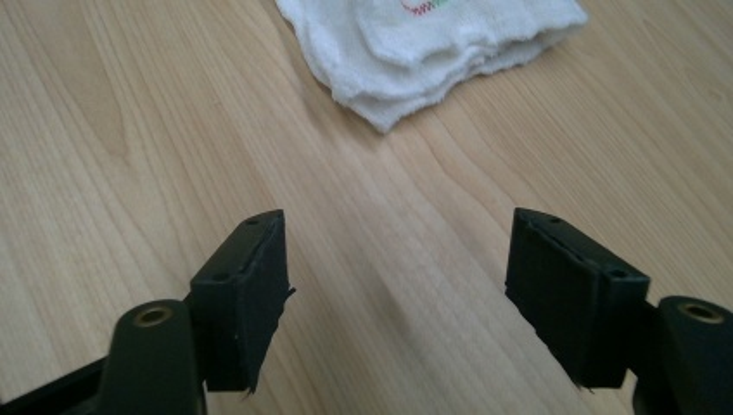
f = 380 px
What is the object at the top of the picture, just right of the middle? It is a folded white cloth that looks like a towel.
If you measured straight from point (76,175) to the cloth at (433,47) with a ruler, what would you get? Best guess: 14.2 centimeters.
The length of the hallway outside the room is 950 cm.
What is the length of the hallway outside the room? 950 cm
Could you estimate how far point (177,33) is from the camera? It's 15.4 centimeters away.
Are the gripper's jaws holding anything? No, they're empty.
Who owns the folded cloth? Can't tell from the photo.
